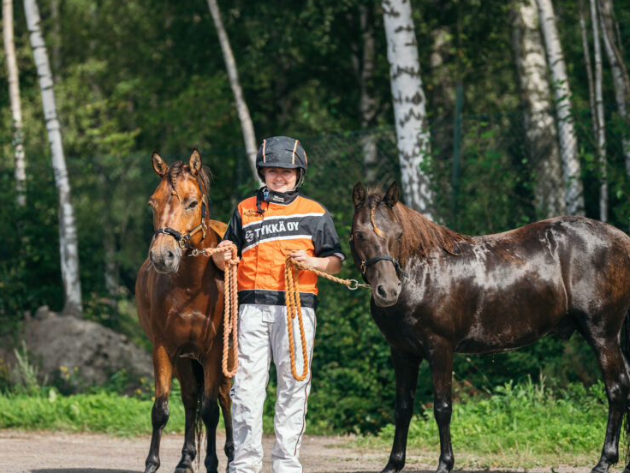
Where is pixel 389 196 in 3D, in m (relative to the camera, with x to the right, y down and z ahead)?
(0.52, -0.28, 13.31)

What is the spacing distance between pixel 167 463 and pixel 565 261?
4.61m

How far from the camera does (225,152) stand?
2624 centimetres

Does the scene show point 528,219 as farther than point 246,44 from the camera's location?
No

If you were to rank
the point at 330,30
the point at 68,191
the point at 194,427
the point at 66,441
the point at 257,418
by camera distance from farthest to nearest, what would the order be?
1. the point at 330,30
2. the point at 68,191
3. the point at 66,441
4. the point at 194,427
5. the point at 257,418

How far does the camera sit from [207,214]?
44.8 feet

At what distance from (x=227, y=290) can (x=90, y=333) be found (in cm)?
1549

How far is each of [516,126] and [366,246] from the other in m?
9.15

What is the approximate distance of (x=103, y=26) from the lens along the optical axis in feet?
202

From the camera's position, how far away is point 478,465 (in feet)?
51.6

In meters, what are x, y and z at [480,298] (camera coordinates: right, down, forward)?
(1.23, 0.46, 14.07)

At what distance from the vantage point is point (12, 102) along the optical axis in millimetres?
36639

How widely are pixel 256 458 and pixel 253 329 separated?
0.86 meters

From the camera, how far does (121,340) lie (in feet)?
94.6

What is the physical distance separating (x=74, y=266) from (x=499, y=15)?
51.4 ft

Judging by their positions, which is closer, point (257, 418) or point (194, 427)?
point (257, 418)

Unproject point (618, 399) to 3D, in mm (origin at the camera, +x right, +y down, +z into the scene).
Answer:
(2231, 1199, 13963)

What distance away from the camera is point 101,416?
72.8ft

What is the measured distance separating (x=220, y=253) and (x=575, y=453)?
452 centimetres

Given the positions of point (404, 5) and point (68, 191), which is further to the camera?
point (68, 191)

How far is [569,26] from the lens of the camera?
40160 mm

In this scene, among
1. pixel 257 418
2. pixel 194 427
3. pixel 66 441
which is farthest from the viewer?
pixel 66 441

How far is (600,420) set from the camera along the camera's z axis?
17.3m
